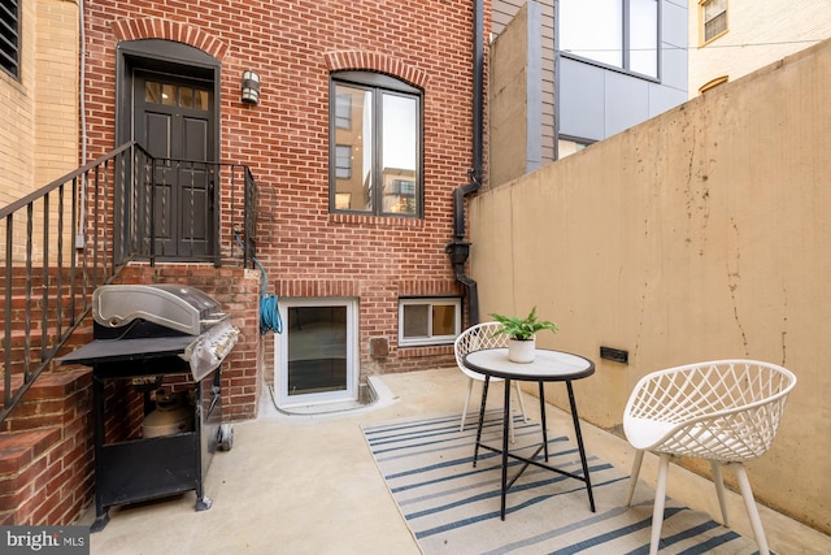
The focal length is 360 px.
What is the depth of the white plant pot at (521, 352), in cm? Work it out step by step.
Endpoints: (508, 350), (535, 350)
Physical size ≈ 15.8 cm
Size in the image = 535 - 508 = 27 px
Depth = focal length · physical size / size in the image = 360 · 15.8 / 27 = 210.7 cm
